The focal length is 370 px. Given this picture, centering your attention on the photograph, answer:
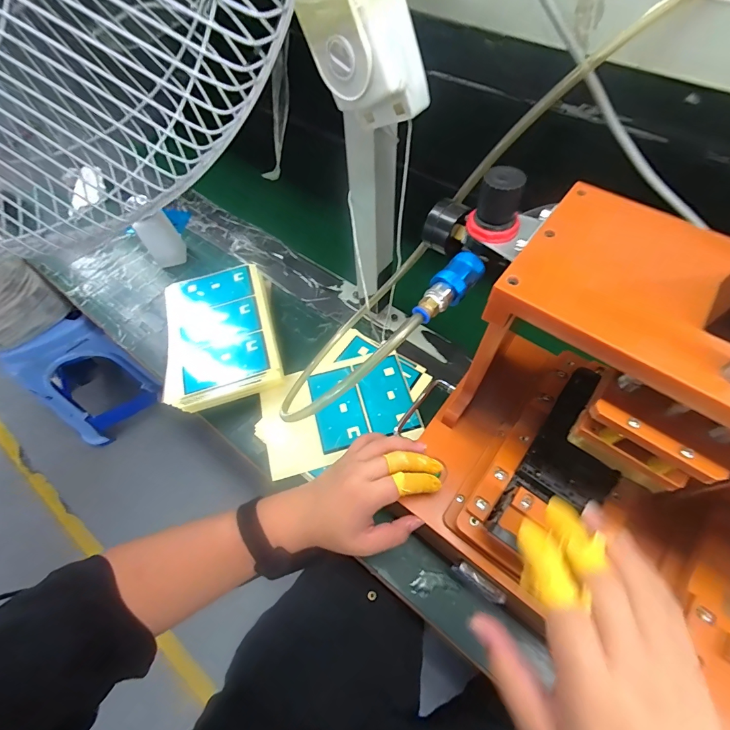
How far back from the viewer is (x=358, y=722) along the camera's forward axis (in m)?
0.436

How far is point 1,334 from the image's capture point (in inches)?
36.27

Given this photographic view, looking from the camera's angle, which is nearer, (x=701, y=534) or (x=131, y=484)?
(x=701, y=534)

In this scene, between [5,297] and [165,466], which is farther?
[165,466]

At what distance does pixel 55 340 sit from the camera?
99.5 cm

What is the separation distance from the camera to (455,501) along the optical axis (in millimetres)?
382

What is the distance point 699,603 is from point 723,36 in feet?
1.315

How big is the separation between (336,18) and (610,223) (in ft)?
0.805

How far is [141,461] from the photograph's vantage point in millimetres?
1429

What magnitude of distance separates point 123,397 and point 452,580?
1.268 metres

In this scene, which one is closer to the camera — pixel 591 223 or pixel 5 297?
pixel 591 223

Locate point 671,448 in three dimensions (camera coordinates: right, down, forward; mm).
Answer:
(183, 50, 225)

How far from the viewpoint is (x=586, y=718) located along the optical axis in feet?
0.595

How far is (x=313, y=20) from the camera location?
282 millimetres

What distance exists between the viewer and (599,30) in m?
0.254

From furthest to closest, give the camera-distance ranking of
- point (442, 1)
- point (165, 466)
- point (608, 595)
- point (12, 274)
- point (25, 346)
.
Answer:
1. point (165, 466)
2. point (25, 346)
3. point (12, 274)
4. point (442, 1)
5. point (608, 595)

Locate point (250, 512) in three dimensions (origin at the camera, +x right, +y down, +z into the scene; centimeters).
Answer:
(-12.2, 15.6, 39.6)

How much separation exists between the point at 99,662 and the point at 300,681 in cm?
24.6

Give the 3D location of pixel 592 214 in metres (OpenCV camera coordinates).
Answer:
(0.153, -0.101, 0.252)

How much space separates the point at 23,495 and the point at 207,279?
1.376m

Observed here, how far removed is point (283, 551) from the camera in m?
0.380

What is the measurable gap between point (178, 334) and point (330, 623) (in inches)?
18.38

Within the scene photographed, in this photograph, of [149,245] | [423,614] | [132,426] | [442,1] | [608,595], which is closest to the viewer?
[608,595]
